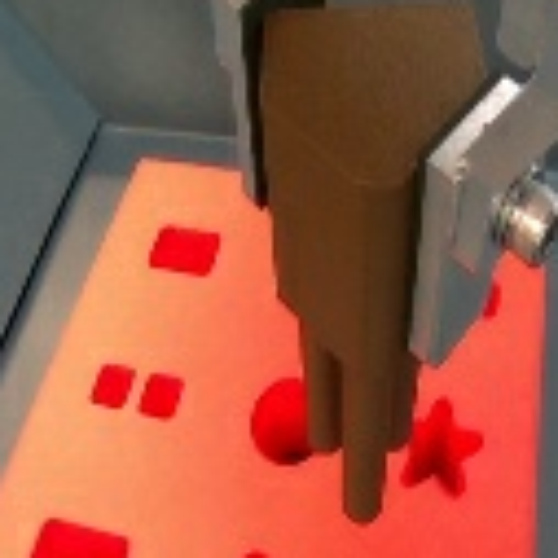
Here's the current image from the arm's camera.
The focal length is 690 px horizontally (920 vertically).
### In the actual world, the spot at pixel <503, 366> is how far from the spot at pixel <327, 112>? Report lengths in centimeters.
approximately 21.4 cm

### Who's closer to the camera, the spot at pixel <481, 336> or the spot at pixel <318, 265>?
the spot at pixel <318, 265>

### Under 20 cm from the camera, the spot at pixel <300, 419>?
no

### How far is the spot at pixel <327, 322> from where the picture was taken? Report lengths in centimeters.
approximately 14.1 cm

